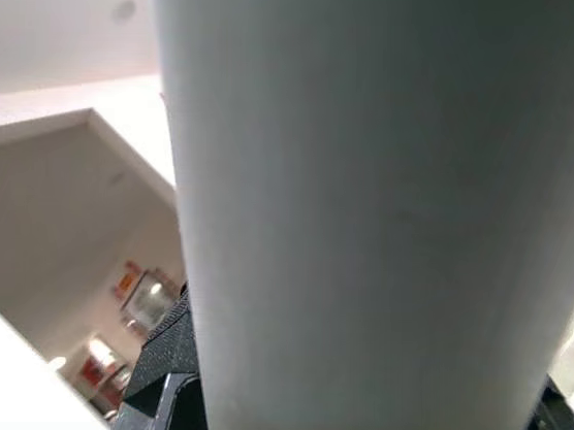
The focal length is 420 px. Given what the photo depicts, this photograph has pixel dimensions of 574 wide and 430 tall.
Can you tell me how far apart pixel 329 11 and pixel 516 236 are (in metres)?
0.029

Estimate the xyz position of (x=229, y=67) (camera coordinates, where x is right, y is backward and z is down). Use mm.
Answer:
(-6, -40, -14)

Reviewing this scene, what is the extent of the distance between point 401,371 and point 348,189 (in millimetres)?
25

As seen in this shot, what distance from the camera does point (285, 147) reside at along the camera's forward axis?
40 millimetres

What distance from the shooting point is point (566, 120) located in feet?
0.125

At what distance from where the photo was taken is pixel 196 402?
65 mm

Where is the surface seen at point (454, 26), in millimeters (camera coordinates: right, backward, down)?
(14, -34, -16)

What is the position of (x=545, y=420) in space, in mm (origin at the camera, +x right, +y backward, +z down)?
(40, -65, 31)

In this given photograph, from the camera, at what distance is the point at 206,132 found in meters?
0.045

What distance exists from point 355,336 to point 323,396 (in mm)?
12

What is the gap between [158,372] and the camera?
6.5 cm

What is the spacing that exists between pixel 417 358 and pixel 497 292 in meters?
0.012

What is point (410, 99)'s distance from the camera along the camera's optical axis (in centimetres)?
3.6

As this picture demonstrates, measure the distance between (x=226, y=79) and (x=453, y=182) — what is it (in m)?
0.024

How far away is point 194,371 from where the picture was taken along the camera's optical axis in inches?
2.58

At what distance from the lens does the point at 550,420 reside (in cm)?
6.4

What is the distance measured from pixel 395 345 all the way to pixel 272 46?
3.5 centimetres

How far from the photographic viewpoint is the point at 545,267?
46 mm
